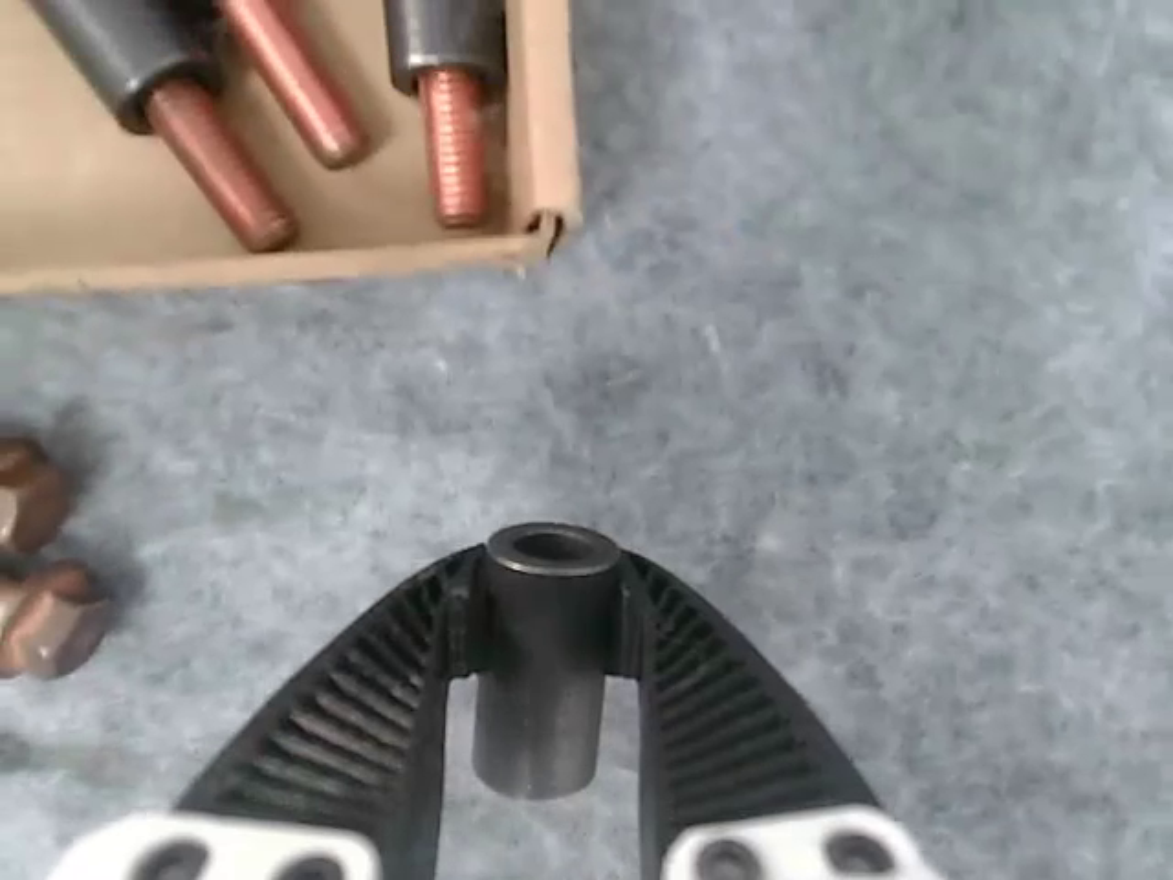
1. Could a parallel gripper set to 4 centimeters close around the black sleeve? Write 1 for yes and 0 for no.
1
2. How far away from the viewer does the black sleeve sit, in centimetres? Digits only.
12
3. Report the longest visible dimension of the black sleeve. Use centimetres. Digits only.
4
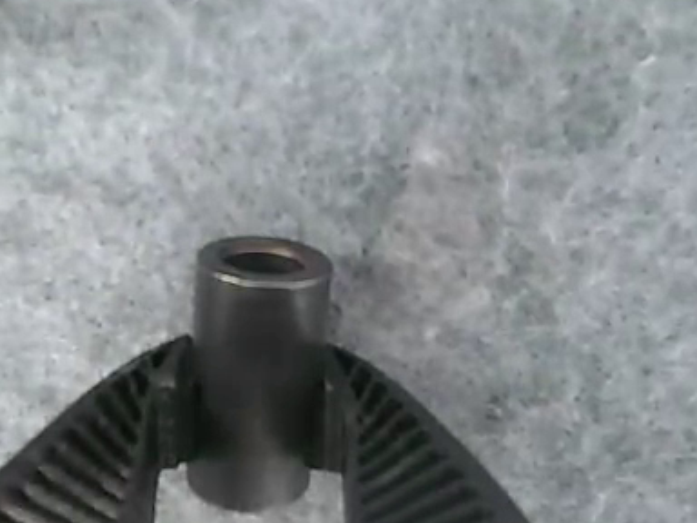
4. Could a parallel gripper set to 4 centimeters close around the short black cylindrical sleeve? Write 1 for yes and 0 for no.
1
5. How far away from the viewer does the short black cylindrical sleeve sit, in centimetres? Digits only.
11
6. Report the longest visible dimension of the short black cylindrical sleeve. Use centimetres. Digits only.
4
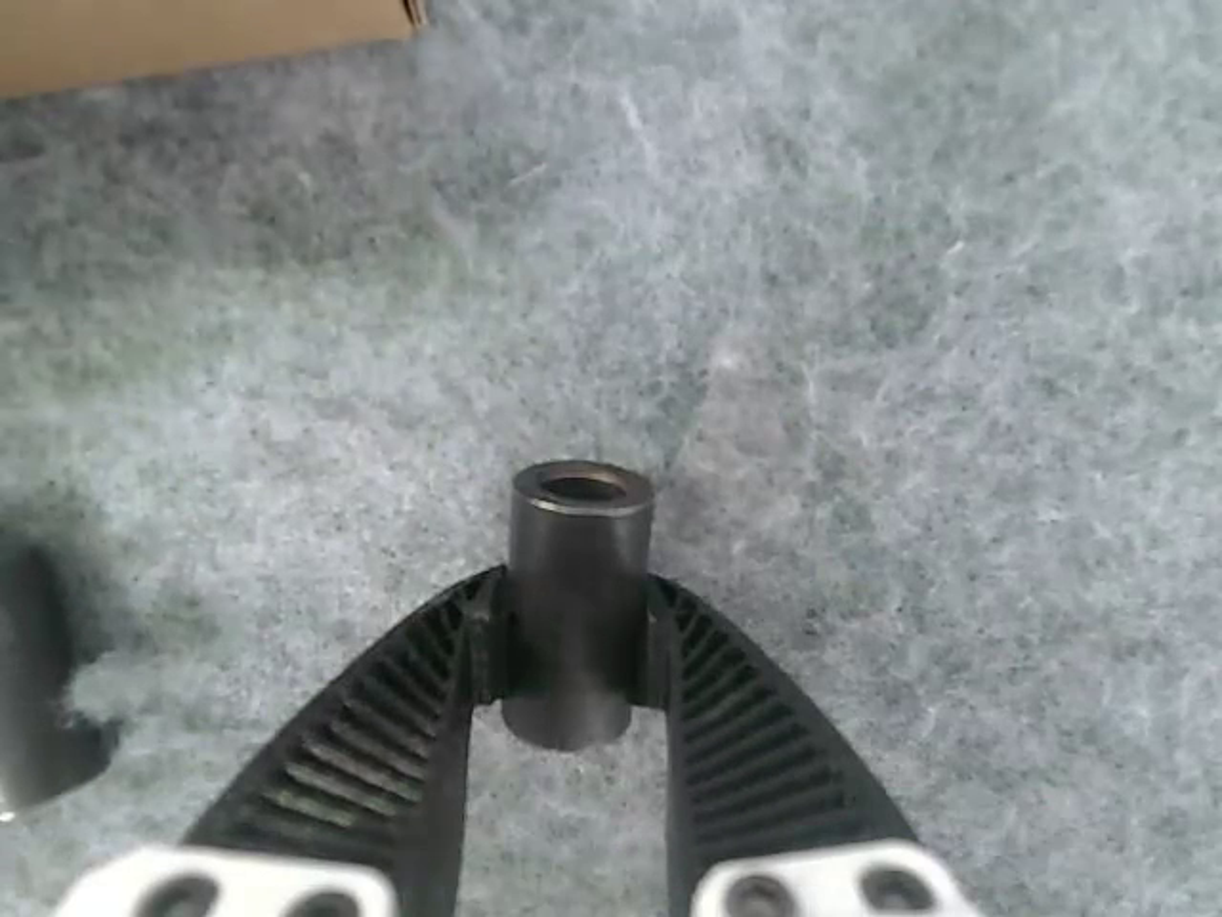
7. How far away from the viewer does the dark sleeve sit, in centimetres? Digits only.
11
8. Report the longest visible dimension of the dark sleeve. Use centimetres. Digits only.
4
